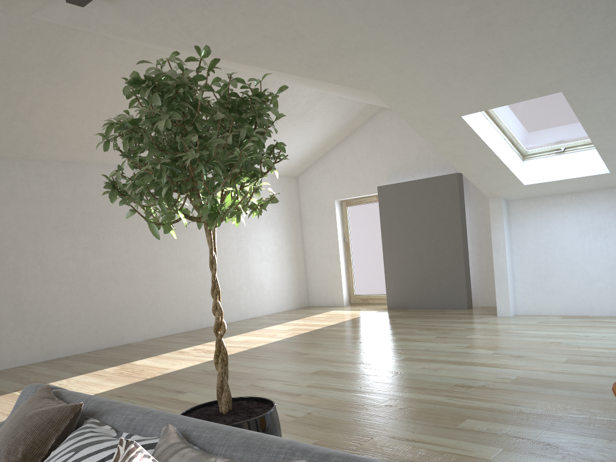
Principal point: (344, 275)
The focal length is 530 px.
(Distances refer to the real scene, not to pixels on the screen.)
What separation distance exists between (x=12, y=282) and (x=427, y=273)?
6213 mm

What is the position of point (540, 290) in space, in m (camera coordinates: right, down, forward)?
(2.75, 0.22, 7.50)

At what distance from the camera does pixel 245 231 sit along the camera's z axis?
1021cm

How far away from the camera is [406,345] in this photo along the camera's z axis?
6.19 metres

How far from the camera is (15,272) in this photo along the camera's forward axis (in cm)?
712

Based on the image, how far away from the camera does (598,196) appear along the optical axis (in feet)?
22.7

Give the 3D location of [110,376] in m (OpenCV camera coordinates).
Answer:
(-2.59, 1.12, 5.90)

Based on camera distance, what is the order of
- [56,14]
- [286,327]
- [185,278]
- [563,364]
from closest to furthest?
1. [563,364]
2. [56,14]
3. [286,327]
4. [185,278]

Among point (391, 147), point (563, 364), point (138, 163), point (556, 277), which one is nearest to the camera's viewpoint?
point (138, 163)

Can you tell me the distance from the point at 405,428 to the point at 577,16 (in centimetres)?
338

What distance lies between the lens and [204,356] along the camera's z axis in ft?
21.8

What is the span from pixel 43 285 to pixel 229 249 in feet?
10.8

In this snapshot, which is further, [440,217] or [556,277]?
[440,217]

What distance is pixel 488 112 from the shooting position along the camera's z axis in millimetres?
6204

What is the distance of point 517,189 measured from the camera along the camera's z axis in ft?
23.9

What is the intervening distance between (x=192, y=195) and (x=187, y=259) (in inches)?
290

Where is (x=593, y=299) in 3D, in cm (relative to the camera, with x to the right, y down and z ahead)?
(329, 32, 707)

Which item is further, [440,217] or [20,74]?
[440,217]

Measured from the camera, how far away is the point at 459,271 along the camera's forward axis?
884 cm

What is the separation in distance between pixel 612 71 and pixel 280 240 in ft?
24.0

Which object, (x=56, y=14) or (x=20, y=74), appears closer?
(x=56, y=14)

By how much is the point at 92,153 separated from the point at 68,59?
2052 mm

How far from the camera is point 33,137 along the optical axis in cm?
689
